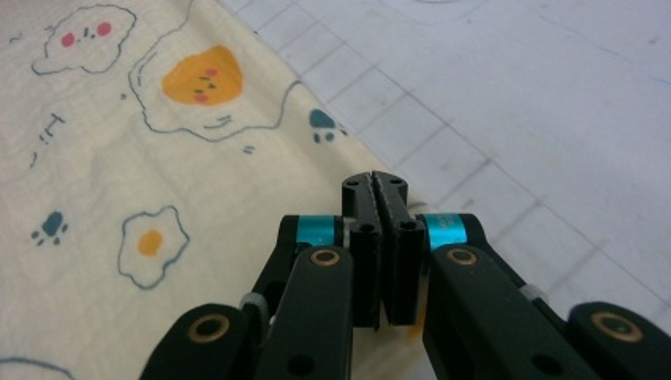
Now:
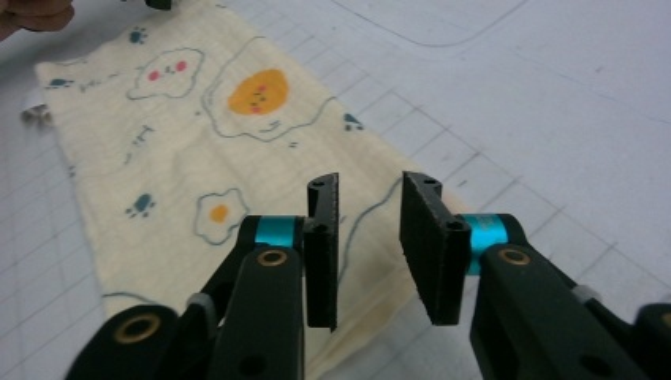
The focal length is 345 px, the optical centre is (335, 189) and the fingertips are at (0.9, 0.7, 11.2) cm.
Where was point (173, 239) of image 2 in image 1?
[91, 279]
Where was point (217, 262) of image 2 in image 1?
[147, 314]
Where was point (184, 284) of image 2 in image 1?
[105, 344]
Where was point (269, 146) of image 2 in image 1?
[217, 148]
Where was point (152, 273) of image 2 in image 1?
[64, 327]
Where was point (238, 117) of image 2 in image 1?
[176, 106]
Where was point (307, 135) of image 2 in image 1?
[267, 137]
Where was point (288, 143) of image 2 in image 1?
[242, 146]
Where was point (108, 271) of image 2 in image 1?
[6, 325]
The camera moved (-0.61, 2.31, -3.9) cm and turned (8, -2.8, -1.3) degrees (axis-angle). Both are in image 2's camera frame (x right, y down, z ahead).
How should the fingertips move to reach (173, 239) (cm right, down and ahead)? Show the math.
Match in image 1: (91, 279)
Lens distortion: small
Without the rotation = (91, 279) rotated by (-8, 2.8, 1.3) degrees = (103, 323)
Disparity in y = 323 - 239 = 84 px
Pixels from centre = 323 - 189 = 134 px
Depth = (focal length * move down - pixels from centre * move ahead) / disparity = (345 * 2.31 - 134 * (-3.9)) / 84 = (796.95 - (-522.6)) / 84 = 1319.55 / 84 = 15.7 cm
Right of the camera = (x - centre x) * depth / focal length = (173 - 335) * 15.7 / 345 = -7.4 cm
Down from the camera = (y - centre y) * depth / focal length = (239 - 189) * 15.7 / 345 = 2.3 cm
Offset = (right, down, depth) - fingertips = (-7.4, 2.3, 15.7) - (0.9, 0.7, 11.2) = (-8.3, 1.6, 4.5) cm
If I closed now, would that point be between the fingertips? no
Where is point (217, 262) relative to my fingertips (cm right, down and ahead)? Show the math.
Match in image 1: (147, 314)
Lens distortion: small
Without the rotation = (147, 314) rotated by (-8, 2.8, 1.3) degrees = (154, 363)
Disparity in y = 363 - 262 = 101 px
Pixels from centre = 363 - 189 = 174 px
Depth = (focal length * move down - pixels from centre * move ahead) / disparity = (345 * 2.31 - 174 * (-3.9)) / 101 = (796.95 - (-678.6)) / 101 = 1475.55 / 101 = 14.6 cm
Right of the camera = (x - centre x) * depth / focal length = (217 - 335) * 14.6 / 345 = -5.0 cm
Down from the camera = (y - centre y) * depth / focal length = (262 - 189) * 14.6 / 345 = 3.1 cm
Offset = (right, down, depth) - fingertips = (-5.0, 3.1, 14.6) - (0.9, 0.7, 11.2) = (-5.9, 2.4, 3.4) cm
If I closed now, would that point be between the fingertips? no
